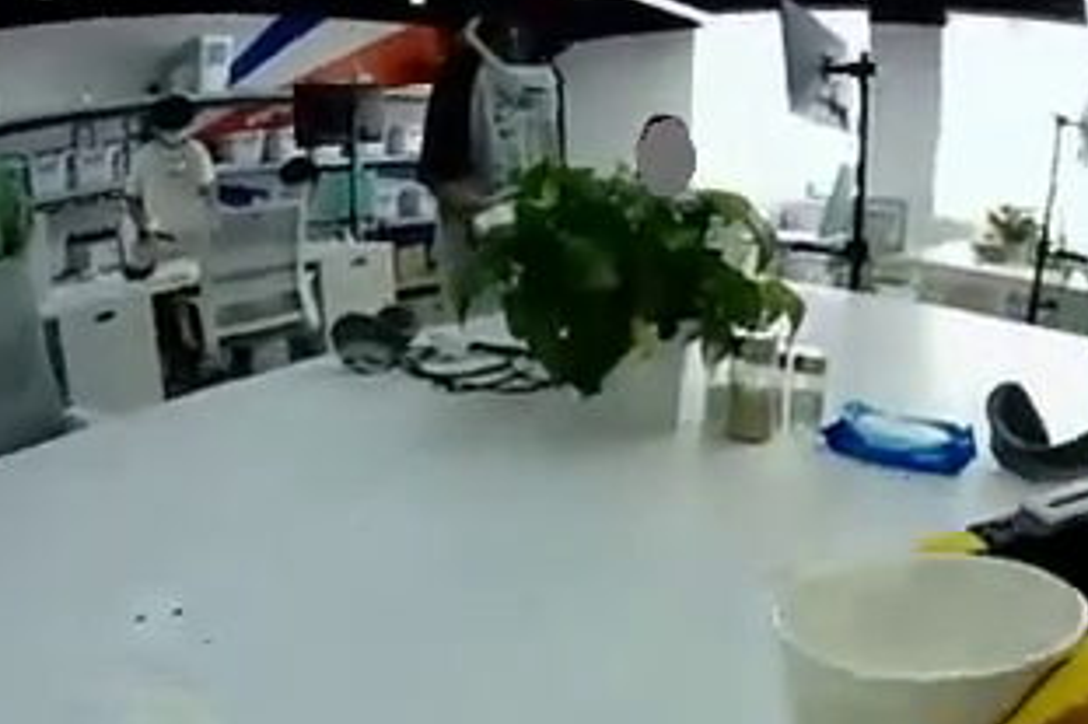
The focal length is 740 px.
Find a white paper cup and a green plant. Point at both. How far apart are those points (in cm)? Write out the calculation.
White paper cup: pixel (914, 652), depth ≈ 17.5 cm
Green plant: pixel (603, 267), depth ≈ 73.5 cm
Difference across the image ≈ 27.8 cm
Depth difference = 73.5 − 17.5 = 56.0 cm
Distance = √(difference across the image² + depth difference²) = √(27.8² + 56.0²) = 62.5 cm
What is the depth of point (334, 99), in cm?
336.3
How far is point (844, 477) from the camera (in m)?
0.76
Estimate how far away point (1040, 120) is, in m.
4.44
